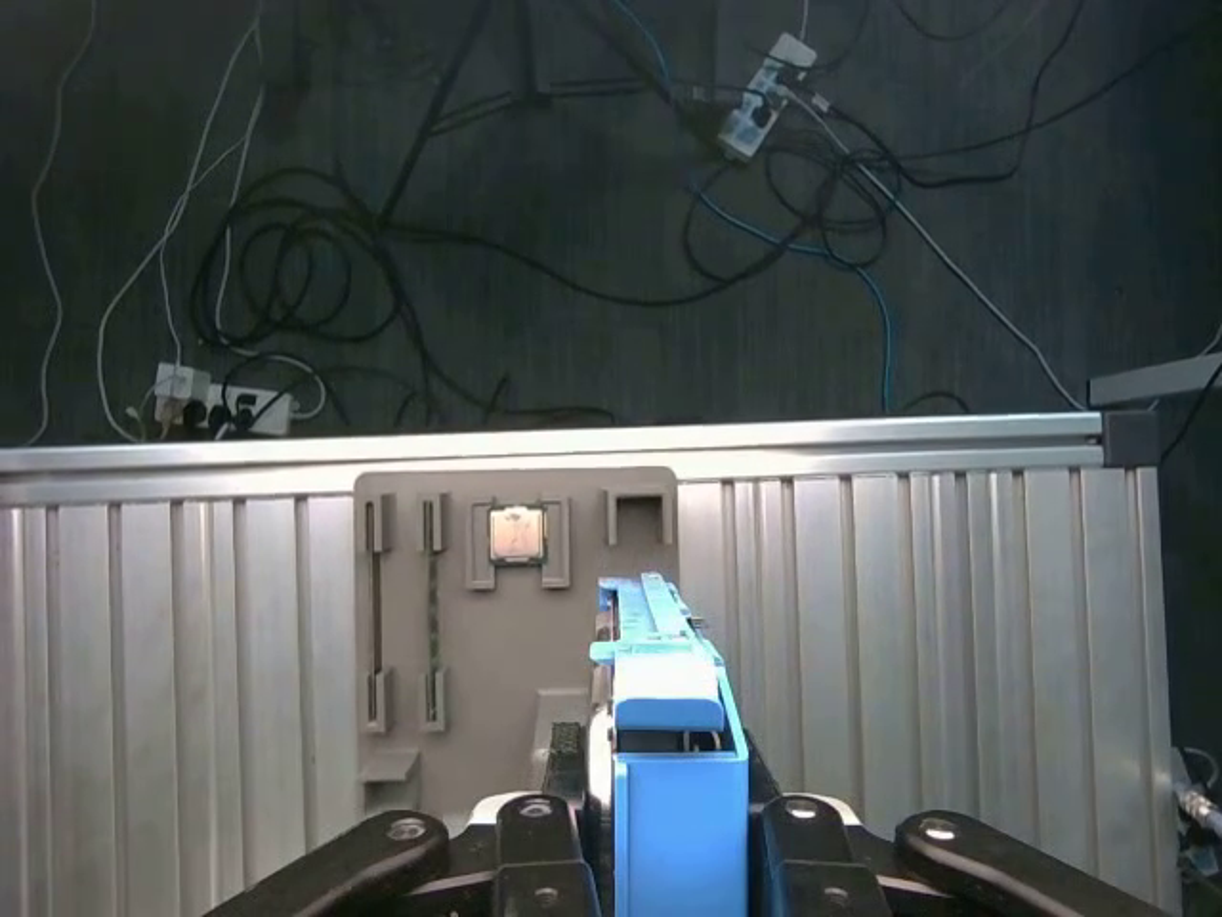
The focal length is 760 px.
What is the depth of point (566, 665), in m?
0.478
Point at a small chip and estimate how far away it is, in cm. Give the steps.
Location: (516, 526)
Edge pixels: (489, 534), (545, 534)
Size in pixels = 545 - 489 = 56 px
True size: about 3.4 cm
Depth = focal length * true size / size in pixels = 760 * 3.4 / 56 = 46.1 cm
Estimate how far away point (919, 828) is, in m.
0.108
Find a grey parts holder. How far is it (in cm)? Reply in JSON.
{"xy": [482, 564], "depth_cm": 47.1}
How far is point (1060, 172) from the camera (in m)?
1.280
